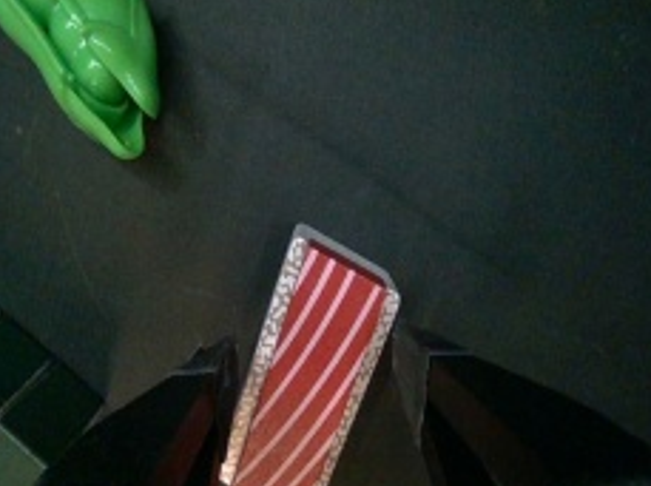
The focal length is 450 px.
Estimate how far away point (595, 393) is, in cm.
17.2
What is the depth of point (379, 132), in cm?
15.9
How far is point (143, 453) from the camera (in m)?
0.08
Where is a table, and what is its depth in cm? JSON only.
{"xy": [470, 106], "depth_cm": 15.6}
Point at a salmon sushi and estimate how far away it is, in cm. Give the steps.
Location: (308, 385)
Endpoints: (252, 377), (357, 412)
Apparent span = √((357 - 252)² + (412 - 377)²) = 111 px
Physical span ≈ 3.6 cm
Depth = focal length · physical span / apparent span = 450 · 3.6 / 111 = 14.6 cm
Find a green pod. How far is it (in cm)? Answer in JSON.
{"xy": [72, 21], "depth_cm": 12.4}
